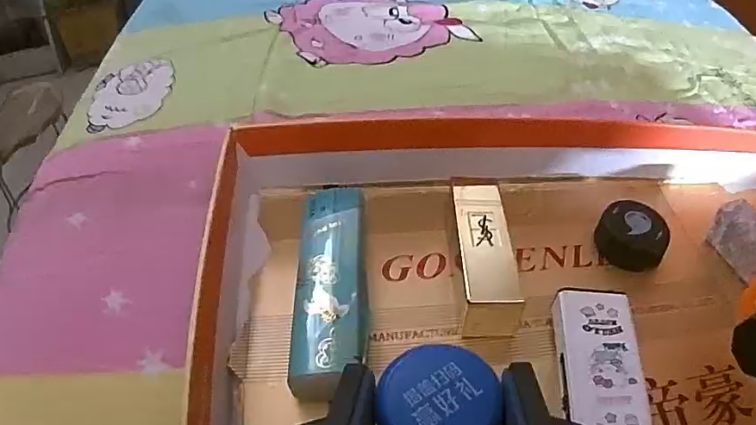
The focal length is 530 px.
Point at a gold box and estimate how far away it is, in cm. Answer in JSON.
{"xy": [490, 284], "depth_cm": 16.1}
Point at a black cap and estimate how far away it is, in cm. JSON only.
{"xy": [629, 233], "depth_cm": 19.3}
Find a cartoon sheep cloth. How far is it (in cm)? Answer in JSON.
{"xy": [333, 30], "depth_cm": 30.8}
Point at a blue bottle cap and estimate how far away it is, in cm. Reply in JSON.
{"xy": [438, 400], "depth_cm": 11.4}
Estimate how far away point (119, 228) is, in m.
0.185
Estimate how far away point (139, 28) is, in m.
0.305
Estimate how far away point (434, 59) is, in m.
0.293
